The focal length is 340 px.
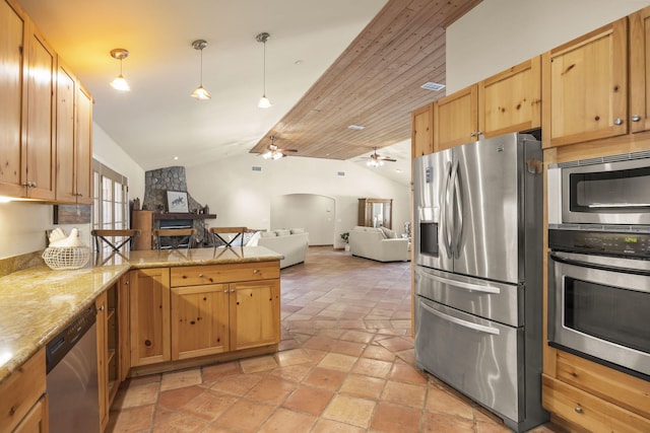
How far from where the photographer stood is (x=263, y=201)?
11.0 m

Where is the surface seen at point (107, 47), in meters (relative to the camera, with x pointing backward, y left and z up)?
(-2.37, 1.52, 1.18)

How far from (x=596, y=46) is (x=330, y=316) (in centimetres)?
350

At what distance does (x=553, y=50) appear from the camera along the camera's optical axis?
197cm

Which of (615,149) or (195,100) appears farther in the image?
(195,100)

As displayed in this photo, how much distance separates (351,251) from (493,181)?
25.8ft

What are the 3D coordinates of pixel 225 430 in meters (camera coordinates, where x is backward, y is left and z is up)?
(-2.04, 0.59, -1.28)

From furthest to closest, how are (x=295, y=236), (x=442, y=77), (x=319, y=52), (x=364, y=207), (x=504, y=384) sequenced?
(x=364, y=207) > (x=295, y=236) > (x=442, y=77) > (x=319, y=52) > (x=504, y=384)

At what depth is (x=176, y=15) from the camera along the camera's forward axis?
87.0 inches

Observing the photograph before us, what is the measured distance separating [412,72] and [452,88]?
117 cm

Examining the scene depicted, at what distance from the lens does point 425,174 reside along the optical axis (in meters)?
2.70

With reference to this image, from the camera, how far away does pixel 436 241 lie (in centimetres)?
265

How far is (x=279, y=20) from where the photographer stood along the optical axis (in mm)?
2660

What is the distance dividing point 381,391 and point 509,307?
1.10 m

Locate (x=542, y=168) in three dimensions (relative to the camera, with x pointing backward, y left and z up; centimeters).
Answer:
(-207, -133, 29)

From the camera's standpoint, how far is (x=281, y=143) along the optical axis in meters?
8.74

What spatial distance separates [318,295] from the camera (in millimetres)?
5246

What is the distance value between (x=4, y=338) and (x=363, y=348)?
2.72 meters

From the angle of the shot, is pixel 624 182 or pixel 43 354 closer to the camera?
pixel 43 354

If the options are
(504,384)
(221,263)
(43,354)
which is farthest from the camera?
(221,263)

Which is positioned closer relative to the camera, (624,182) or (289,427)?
(624,182)

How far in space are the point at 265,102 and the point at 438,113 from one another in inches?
69.2

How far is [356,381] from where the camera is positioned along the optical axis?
2.63 meters
